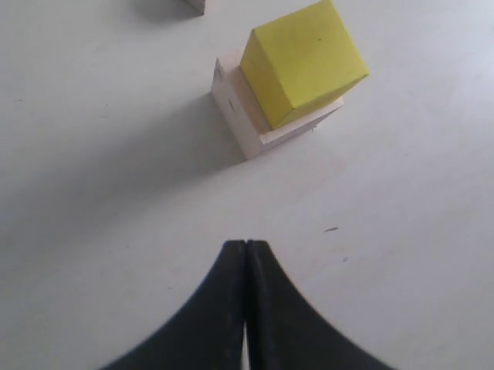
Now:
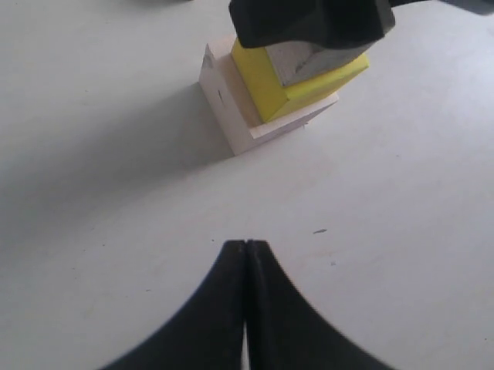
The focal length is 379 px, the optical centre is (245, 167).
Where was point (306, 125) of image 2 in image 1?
[315, 128]
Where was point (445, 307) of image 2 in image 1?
[456, 301]
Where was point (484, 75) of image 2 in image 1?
[489, 73]
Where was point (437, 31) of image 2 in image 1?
[440, 32]
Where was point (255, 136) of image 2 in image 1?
[264, 142]
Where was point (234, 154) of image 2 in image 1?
[246, 158]
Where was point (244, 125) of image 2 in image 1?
[254, 132]
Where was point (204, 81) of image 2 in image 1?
[215, 91]
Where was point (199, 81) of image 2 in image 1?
[211, 91]
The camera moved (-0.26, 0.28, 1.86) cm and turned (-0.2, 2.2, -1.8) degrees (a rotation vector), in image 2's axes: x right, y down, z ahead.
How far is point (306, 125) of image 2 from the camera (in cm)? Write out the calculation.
Match in image 1: (315, 128)
Lens distortion: small
Corrected for the turn = (315, 128) rotated by (0.2, -2.2, 1.8) degrees = (301, 129)
Disparity in x = 301 − 306 = -5 px, too small to triangulate
Depth ≈ 37.6 cm
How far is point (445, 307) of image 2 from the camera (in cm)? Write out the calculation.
Match in image 1: (456, 301)
Lens distortion: small
Corrected for the turn = (456, 301) rotated by (0.2, -2.2, 1.8) degrees = (433, 303)
Disparity in x = 433 − 445 = -12 px
Pixels from centre = 433 − 245 = 188 px
Depth = (focal length × move right − pixels from centre × move ahead) / disparity = (379 × (-0.26) − 188 × 1.86) / (-12) = (-98.54 − 349.68) / (-12) = -448.22 / (-12) = 37.4 cm
